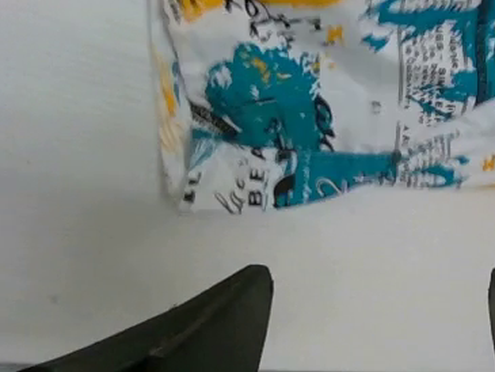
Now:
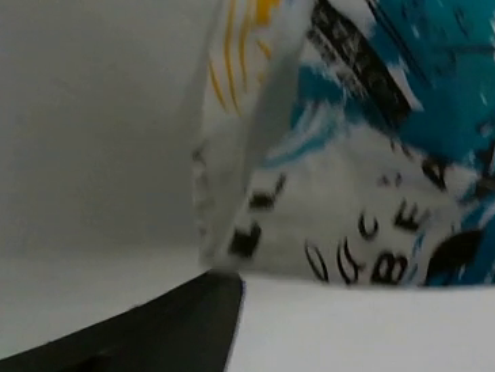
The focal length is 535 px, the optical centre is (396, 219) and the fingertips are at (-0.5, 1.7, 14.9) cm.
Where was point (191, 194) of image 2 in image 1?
[168, 190]
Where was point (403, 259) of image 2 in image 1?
[259, 193]
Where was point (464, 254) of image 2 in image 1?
[289, 185]
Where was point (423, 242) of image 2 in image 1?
[268, 184]
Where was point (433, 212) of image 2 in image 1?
[266, 170]
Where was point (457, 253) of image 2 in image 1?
[285, 185]
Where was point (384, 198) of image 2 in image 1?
[243, 169]
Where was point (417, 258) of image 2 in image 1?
[266, 191]
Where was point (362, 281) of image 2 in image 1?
[245, 206]
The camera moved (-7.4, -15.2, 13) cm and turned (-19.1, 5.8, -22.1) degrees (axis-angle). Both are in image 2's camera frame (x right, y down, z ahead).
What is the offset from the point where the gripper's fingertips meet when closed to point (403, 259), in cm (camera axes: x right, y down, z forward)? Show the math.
In image 1: (259, 193)
Lens distortion: small
Without the rotation = (259, 193) rotated by (19.1, -5.8, 22.1) degrees = (244, -65)
Shift in y = -65 − 259 = -324 px
Pixels from centre = -65 − 219 = -284 px
Depth = (focal length × move down − pixels from centre × move ahead) ÷ shift = (535 × (-15.2) − (-284) × 13) ÷ (-324) = (-8132 − (-3692)) ÷ (-324) = -4440 ÷ (-324) = 13.7 cm
Right of the camera = (x − centre x) × depth ÷ focal length = (403 − 396) × 13.7 ÷ 535 = 0.2 cm
Down from the camera = (y − centre y) × depth ÷ focal length = (259 − 219) × 13.7 ÷ 535 = 1.0 cm
From the fingertips = (right, down, depth) − fingertips = (0.2, 1.0, 13.7) − (-0.5, 1.7, 14.9) = (0.7, -0.7, -1.2) cm
Between the fingers? maybe
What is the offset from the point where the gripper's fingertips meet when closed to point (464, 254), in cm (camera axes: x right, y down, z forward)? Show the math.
In image 1: (289, 185)
Lens distortion: small
Without the rotation = (289, 185) rotated by (19.1, -5.8, 22.1) degrees = (279, -60)
Shift in y = -60 − 254 = -314 px
Pixels from centre = -60 − 219 = -279 px
Depth = (focal length × move down − pixels from centre × move ahead) ÷ shift = (535 × (-15.2) − (-279) × 13) ÷ (-314) = (-8132 − (-3627)) ÷ (-314) = -4505 ÷ (-314) = 14.3 cm
Right of the camera = (x − centre x) × depth ÷ focal length = (464 − 396) × 14.3 ÷ 535 = 1.8 cm
Down from the camera = (y − centre y) × depth ÷ focal length = (254 − 219) × 14.3 ÷ 535 = 0.9 cm
From the fingertips = (right, down, depth) − fingertips = (1.8, 0.9, 14.3) − (-0.5, 1.7, 14.9) = (2.3, -0.8, -0.6) cm
Between the fingers? maybe
